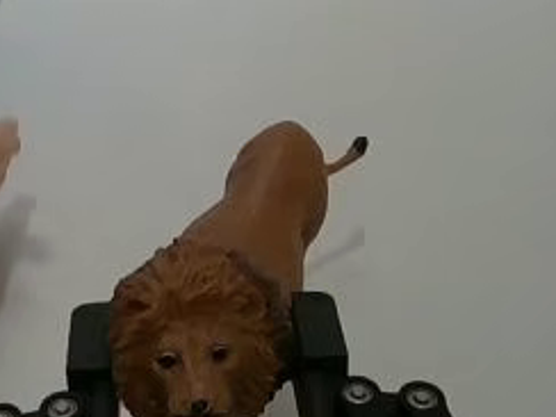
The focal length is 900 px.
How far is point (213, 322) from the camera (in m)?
0.16
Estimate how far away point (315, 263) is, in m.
0.26
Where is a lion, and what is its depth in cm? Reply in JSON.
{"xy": [199, 315], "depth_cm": 15.8}
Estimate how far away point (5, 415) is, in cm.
14.5
